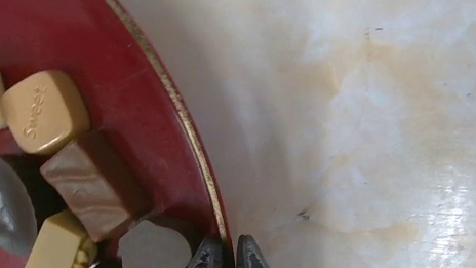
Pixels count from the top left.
The real-world width of the chocolate at (92, 180) is close to 2.3cm.
Looking through the camera, the chocolate at (92, 180) is about 14.6cm away.
Based on the photo, the length of the chocolate at (92, 180) is estimated at 3.4cm.
